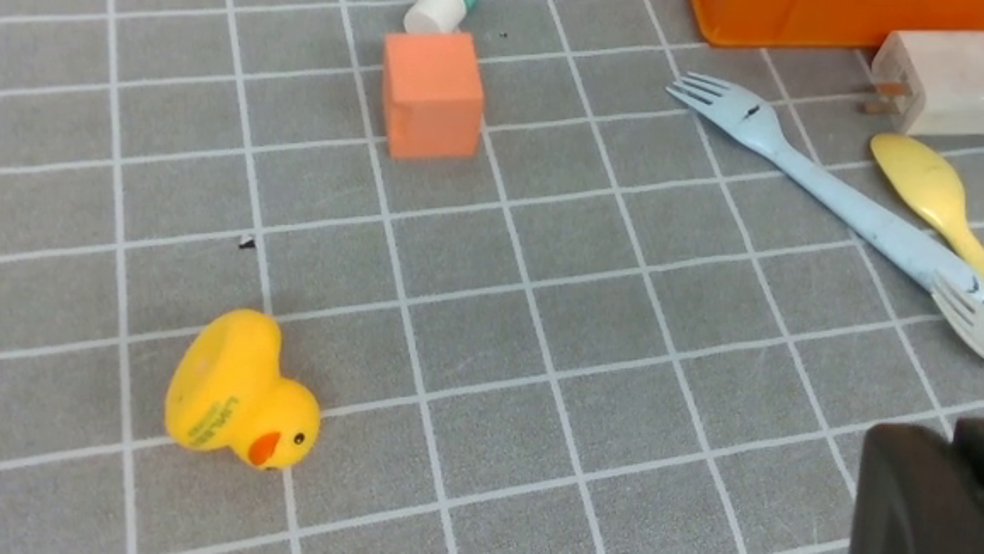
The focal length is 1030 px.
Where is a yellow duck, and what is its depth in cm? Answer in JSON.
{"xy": [228, 396], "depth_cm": 32.0}
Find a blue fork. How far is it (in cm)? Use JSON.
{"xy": [732, 106], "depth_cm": 46.6}
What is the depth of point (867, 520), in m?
0.11
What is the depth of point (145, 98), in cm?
43.0
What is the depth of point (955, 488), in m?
0.09
